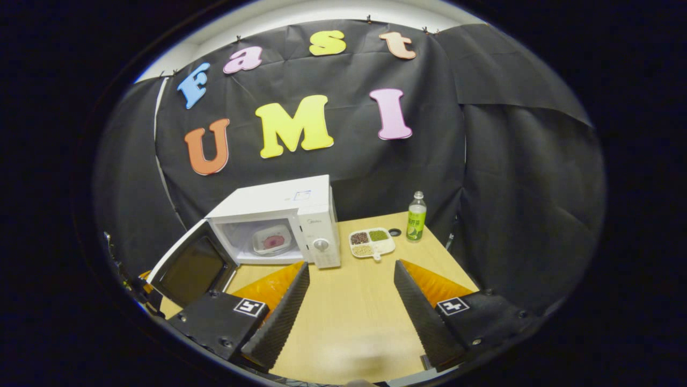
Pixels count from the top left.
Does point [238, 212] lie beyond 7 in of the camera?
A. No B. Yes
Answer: B. Yes
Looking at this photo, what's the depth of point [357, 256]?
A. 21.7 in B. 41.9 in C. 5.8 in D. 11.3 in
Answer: A. 21.7 in
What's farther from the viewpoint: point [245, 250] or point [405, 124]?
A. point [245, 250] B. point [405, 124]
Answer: B. point [405, 124]
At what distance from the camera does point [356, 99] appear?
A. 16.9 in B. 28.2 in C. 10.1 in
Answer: B. 28.2 in
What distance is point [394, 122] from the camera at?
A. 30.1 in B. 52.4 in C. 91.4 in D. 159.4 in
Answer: A. 30.1 in
